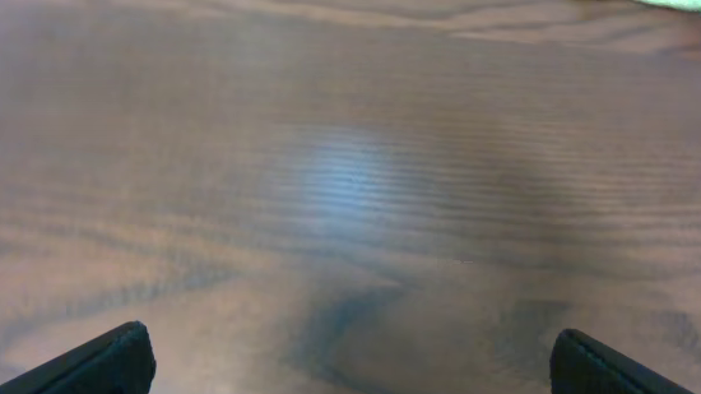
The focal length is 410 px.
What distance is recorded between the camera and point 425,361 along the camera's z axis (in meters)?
0.176

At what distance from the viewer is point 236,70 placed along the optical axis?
0.837 feet

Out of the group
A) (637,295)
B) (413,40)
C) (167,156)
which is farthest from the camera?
(413,40)

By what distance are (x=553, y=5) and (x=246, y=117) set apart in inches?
9.24

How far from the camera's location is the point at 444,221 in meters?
0.210

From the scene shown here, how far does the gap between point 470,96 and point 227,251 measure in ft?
0.551

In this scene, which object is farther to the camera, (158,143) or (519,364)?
(158,143)

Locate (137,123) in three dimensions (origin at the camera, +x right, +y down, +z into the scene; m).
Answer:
(-0.120, -0.042, 0.232)

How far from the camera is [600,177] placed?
8.95 inches

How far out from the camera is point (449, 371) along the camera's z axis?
0.174 meters

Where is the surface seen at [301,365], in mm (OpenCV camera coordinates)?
(-21, 71, 173)

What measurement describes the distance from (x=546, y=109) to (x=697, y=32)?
5.78 inches

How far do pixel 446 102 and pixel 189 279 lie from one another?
0.568ft

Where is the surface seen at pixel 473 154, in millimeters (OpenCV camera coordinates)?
(68, -23, 231)

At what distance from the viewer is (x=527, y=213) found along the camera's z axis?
0.214 meters

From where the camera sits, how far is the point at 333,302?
0.612ft

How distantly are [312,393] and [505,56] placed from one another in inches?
9.16

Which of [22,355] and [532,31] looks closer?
[22,355]

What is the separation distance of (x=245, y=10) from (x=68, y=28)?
0.114 m

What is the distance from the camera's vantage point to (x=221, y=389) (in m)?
0.167

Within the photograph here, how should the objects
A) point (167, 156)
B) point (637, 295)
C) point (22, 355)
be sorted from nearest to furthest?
1. point (22, 355)
2. point (637, 295)
3. point (167, 156)

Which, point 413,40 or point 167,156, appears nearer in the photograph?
point 167,156

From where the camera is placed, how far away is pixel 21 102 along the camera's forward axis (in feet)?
0.775
